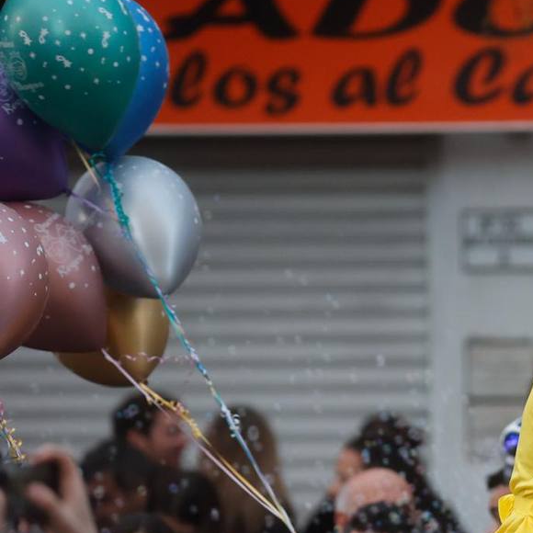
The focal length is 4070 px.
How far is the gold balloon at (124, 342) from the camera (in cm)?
1193.7
